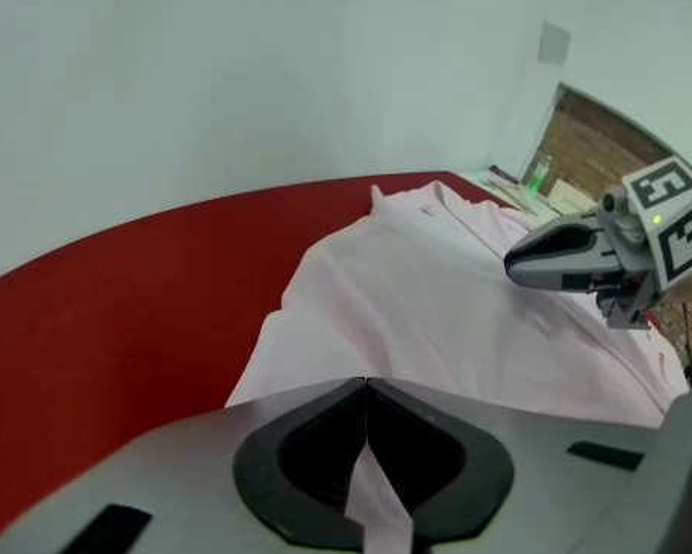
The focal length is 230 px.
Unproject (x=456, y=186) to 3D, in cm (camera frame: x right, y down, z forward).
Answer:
(28.0, -23.0, 52.1)

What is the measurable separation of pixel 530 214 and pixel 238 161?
2.375ft

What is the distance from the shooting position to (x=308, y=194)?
29.2 cm

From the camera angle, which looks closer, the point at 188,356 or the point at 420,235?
the point at 188,356

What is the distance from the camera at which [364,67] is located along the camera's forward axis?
0.835 feet

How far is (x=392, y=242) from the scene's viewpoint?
0.739ft

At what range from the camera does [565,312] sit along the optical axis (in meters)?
0.20

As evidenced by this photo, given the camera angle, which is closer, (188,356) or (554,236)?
(188,356)

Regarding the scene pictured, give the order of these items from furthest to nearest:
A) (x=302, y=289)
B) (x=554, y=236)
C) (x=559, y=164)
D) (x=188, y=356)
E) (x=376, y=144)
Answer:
1. (x=559, y=164)
2. (x=376, y=144)
3. (x=554, y=236)
4. (x=302, y=289)
5. (x=188, y=356)

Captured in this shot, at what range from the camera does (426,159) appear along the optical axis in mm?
530

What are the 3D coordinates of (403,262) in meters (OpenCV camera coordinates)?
(0.052, -0.013, 0.202)

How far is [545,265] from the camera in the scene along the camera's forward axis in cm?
16.2

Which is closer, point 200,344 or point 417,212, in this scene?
point 200,344

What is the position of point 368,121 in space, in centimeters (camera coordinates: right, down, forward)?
(3.5, -25.5, 33.0)

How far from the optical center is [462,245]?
273mm

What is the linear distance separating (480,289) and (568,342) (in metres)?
0.11

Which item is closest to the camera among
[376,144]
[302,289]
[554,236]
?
[302,289]

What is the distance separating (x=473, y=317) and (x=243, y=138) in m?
0.29

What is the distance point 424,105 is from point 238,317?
0.52 m

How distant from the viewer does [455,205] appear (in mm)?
375

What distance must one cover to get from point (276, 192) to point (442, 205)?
0.28m

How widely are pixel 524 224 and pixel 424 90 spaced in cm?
34.6

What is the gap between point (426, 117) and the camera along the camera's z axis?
424 millimetres
